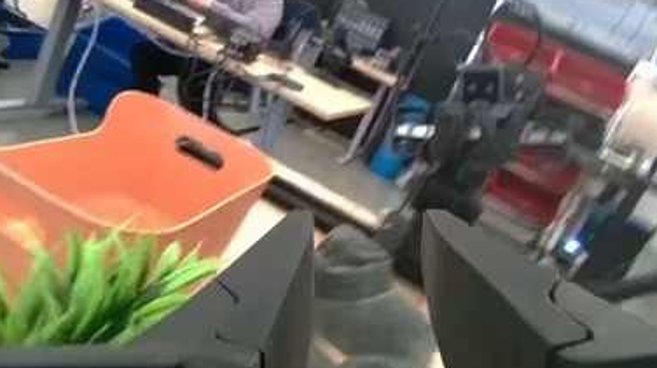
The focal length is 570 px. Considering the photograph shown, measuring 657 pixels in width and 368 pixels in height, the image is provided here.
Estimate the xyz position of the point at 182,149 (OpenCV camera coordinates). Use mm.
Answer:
(-155, -38, 598)

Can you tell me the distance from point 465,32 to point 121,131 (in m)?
4.117

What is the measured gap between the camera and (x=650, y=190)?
12.804 ft

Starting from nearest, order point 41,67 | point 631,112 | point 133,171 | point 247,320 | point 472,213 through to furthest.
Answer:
1. point 247,320
2. point 133,171
3. point 472,213
4. point 41,67
5. point 631,112

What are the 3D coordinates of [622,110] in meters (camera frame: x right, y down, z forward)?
(2.124, -0.533, 4.070)

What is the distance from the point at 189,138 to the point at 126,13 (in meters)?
2.026

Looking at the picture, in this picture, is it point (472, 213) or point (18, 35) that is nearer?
point (472, 213)

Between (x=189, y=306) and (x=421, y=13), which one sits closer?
(x=189, y=306)

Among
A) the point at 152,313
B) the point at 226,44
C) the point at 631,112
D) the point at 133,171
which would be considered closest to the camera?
the point at 152,313

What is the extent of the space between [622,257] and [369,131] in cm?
203.3

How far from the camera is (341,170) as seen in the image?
4363 millimetres

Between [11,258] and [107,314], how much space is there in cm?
16.0

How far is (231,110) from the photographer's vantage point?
269.6 cm

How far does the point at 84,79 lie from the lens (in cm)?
313.5

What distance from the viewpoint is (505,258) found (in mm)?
83

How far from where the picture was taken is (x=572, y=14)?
4318 millimetres

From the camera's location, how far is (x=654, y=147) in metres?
3.983

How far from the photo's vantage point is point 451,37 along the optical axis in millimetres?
4349

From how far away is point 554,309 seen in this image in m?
0.068

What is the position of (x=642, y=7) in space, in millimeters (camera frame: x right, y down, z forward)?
(2362, -1331, 4184)

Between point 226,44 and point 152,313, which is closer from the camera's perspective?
point 152,313

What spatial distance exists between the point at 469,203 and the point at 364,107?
1.863 m

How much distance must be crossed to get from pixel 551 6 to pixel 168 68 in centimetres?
303.9
